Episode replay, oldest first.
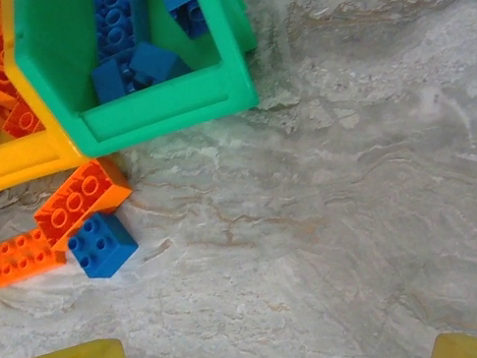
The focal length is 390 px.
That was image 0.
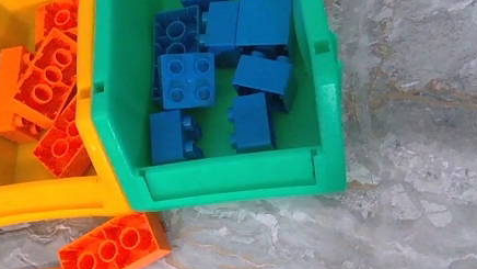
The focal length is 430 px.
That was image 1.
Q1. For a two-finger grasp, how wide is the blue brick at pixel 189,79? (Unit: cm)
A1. 3.2 cm.

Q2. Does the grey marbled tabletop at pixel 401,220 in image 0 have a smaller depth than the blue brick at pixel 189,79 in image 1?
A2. Yes.

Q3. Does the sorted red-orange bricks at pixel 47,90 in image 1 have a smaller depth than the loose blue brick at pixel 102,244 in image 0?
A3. No.

